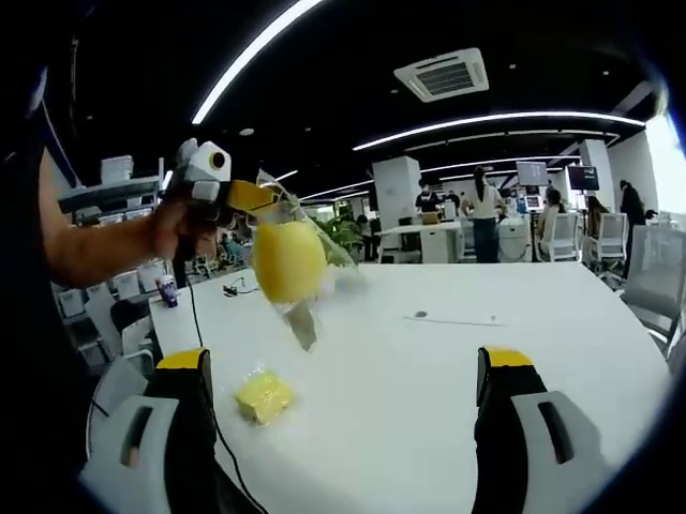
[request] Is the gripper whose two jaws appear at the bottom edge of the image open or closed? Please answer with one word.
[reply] Open
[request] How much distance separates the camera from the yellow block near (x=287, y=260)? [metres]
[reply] 0.18 metres.
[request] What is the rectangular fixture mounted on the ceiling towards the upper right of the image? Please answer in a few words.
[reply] A ceiling air-conditioning unit
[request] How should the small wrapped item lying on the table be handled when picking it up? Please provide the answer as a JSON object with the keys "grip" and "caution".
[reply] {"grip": "Close the jaws gently around the sides of the item", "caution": "Avoid squeezing hard, as the item may be soft and the clear wrapping may slip or tear"}
